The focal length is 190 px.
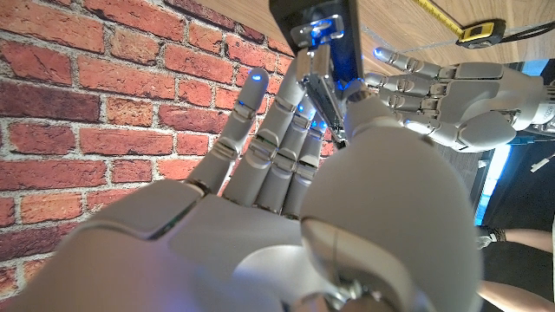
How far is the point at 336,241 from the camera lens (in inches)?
1.96

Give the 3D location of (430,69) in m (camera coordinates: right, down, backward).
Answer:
(0.208, -0.119, -0.269)

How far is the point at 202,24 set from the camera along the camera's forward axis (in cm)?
51.1

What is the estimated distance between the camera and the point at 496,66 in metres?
0.24

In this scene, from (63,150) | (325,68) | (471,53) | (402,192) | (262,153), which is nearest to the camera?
(402,192)

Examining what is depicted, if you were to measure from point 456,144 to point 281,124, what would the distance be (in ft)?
0.81

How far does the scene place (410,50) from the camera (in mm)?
577

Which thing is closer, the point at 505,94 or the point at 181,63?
the point at 505,94

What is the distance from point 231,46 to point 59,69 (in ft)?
1.23

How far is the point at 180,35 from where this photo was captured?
0.49 meters

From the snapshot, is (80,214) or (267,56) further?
(267,56)

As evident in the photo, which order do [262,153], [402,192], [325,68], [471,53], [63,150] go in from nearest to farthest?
[402,192] < [325,68] < [262,153] < [63,150] < [471,53]

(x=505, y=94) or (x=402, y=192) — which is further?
(x=505, y=94)

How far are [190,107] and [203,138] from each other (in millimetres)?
84

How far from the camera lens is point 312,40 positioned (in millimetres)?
89

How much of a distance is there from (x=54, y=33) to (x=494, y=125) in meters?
0.72

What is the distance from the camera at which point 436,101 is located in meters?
0.27

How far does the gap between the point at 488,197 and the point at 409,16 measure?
69.43 inches

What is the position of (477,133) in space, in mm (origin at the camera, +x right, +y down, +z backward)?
(235, -32, -231)

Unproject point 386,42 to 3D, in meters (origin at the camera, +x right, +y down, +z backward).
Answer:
(0.301, -0.316, -0.551)

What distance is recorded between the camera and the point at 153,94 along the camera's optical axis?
1.572 ft

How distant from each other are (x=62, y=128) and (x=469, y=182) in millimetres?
2180

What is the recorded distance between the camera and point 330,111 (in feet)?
0.37
